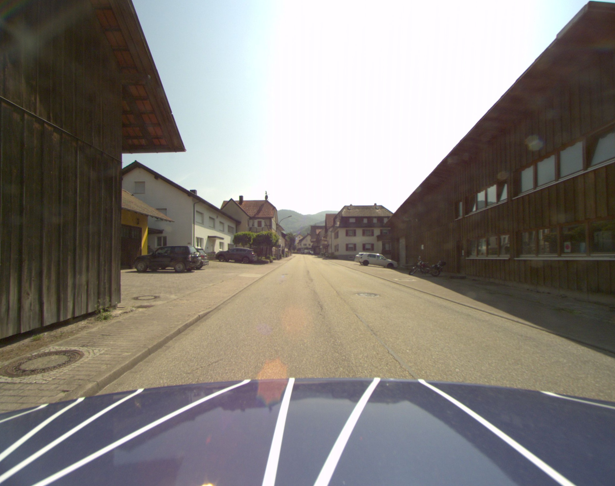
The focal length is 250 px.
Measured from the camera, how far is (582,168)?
25.7 feet

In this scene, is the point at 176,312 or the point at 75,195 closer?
the point at 75,195

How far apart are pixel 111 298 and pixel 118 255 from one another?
1028mm

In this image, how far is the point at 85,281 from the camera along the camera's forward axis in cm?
473

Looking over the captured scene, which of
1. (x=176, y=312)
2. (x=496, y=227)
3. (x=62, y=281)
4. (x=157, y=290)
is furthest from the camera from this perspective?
(x=496, y=227)

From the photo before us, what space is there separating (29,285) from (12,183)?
61.5 inches

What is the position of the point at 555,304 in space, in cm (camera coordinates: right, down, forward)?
(743, 186, 802)

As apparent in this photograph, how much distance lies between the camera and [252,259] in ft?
86.1

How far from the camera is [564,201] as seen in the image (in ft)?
27.1

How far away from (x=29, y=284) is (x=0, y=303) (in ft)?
1.55

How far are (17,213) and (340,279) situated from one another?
12.9m

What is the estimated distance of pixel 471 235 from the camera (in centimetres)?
1444

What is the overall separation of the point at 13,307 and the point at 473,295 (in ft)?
40.7

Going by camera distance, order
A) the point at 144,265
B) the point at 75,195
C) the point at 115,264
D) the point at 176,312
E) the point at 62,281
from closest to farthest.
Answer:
the point at 62,281
the point at 75,195
the point at 115,264
the point at 176,312
the point at 144,265

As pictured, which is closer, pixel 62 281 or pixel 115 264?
pixel 62 281

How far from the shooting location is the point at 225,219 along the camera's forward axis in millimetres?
36783

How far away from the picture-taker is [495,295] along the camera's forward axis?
9.83 metres

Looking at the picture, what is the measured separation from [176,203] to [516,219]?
87.1 ft

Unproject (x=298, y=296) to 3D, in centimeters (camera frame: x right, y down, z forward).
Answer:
(-35, 196, 904)

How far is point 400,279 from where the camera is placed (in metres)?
15.1

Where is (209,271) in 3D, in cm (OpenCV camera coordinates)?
(-781, 224, 1929)

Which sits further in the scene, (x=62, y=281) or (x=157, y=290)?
(x=157, y=290)

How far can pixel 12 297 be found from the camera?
345cm
